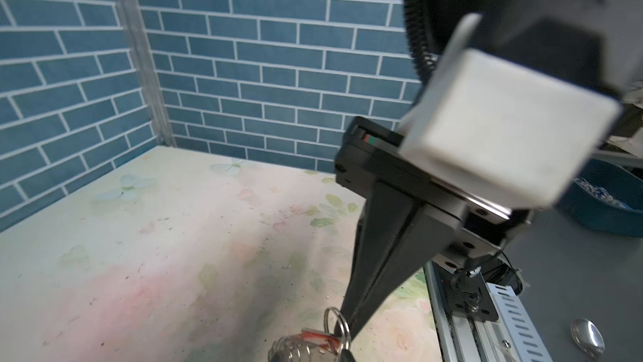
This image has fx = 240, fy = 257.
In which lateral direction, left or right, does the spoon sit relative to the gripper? Right, no doubt.
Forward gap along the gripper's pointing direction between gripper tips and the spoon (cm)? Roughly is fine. 15 centimeters or so.
